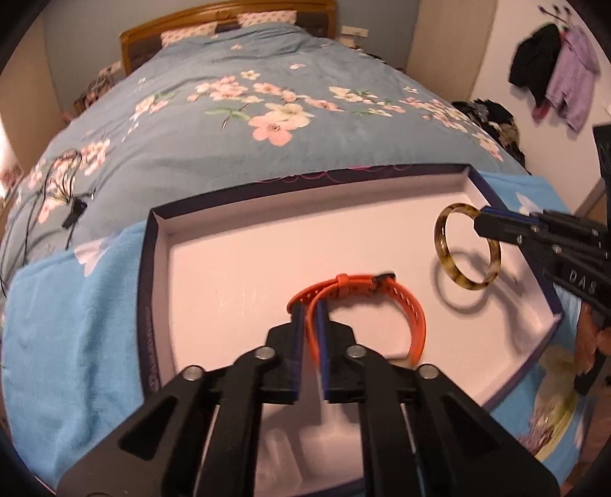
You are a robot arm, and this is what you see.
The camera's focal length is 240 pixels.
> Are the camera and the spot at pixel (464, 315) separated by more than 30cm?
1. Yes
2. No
2.
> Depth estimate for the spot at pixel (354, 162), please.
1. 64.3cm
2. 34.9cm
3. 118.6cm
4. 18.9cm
2.
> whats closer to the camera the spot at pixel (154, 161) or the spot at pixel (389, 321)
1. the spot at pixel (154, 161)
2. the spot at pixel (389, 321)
2.
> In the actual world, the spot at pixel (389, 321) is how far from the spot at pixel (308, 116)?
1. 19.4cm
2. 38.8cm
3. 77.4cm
2.
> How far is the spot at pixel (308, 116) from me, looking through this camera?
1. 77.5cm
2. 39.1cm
2.
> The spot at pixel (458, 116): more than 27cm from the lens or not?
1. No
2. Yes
2.
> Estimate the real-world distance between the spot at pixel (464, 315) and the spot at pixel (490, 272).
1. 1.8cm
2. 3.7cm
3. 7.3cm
2.
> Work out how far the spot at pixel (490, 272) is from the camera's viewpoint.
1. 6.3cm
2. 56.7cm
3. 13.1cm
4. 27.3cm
3.
